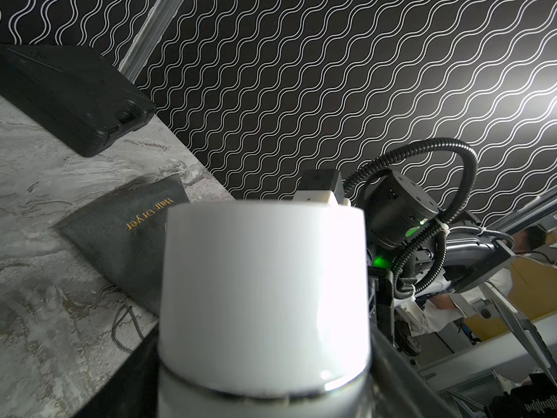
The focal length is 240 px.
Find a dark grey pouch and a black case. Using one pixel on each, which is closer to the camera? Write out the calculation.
Dark grey pouch: at (116, 229), depth ≈ 36.1 cm
Black case: at (60, 82), depth ≈ 41.1 cm
Comparison: 36.1 < 41.1
Answer: dark grey pouch
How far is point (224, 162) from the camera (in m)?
0.777
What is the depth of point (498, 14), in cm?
52.4
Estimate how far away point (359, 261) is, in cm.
7.6
